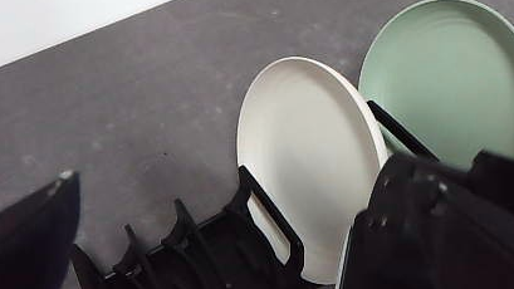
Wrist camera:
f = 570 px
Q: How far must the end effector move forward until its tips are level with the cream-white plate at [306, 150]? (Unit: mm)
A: It's 363mm.
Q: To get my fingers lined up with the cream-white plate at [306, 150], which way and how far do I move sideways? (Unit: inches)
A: Approximately 2.2in right.
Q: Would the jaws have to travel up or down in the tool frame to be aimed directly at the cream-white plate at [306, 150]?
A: Go down.
